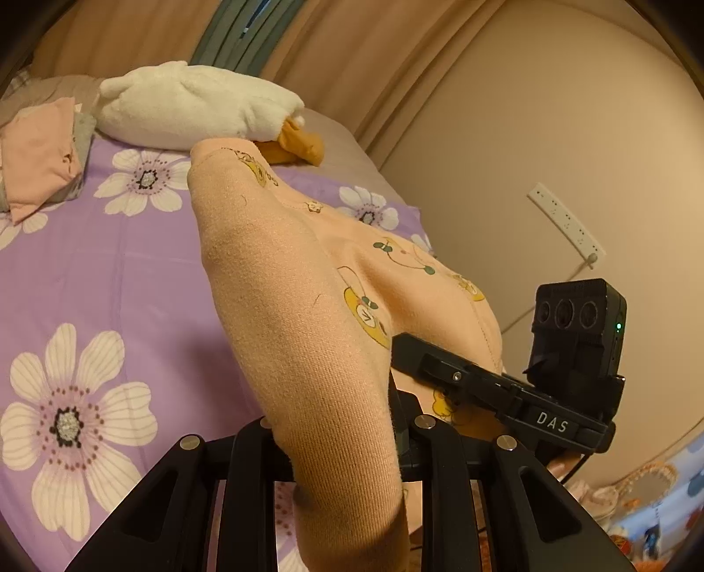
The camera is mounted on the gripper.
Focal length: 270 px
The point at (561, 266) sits 90.7 cm from the camera.
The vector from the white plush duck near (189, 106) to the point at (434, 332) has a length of 63.4 cm.
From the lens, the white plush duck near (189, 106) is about 39.4 cm away.
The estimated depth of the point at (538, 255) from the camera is 99.0 cm.
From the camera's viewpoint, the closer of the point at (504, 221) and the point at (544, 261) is the point at (544, 261).
